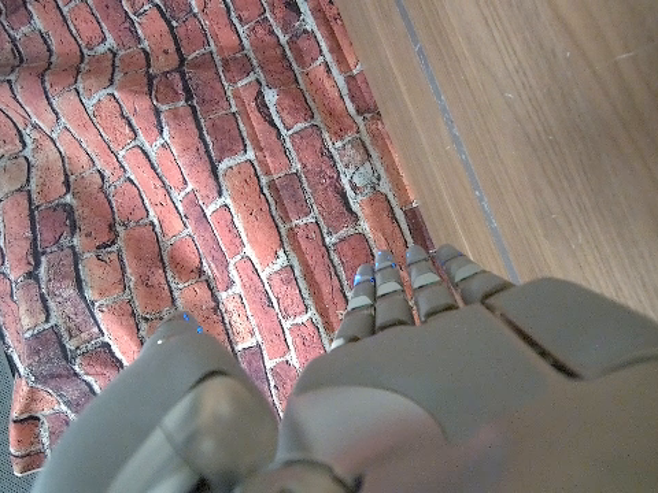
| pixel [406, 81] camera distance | 38.8 cm |
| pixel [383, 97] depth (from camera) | 52.4 cm |
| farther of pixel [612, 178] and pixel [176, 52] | pixel [176, 52] |
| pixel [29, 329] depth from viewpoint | 56.9 cm |
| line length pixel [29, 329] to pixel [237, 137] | 49.1 cm |
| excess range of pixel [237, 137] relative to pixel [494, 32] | 38.5 cm |
